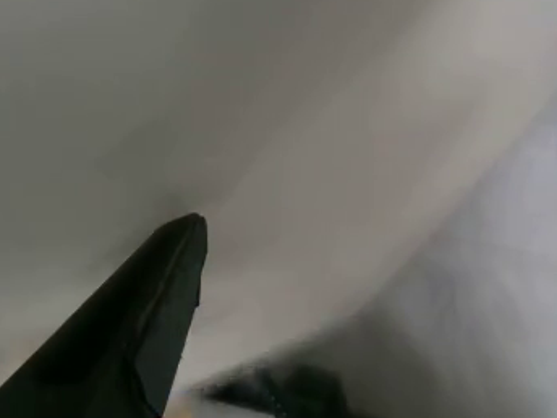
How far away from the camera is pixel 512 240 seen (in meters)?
0.647

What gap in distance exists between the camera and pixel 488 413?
2.104 feet

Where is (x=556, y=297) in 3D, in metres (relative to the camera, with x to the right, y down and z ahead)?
(0.350, 0.111, 0.619)

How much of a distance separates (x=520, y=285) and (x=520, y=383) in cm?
12.5

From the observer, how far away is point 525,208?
25.37 inches

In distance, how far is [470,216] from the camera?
2.199 feet

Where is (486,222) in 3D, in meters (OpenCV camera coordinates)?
(0.272, 0.018, 0.662)

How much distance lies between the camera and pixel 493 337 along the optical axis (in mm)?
644

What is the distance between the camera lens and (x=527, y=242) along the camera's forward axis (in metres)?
0.640

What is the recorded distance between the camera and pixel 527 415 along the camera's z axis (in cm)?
62.2

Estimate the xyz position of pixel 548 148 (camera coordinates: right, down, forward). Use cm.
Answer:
(34.3, -7.9, 63.6)

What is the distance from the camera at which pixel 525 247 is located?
2.099 feet

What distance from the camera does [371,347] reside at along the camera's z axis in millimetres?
701
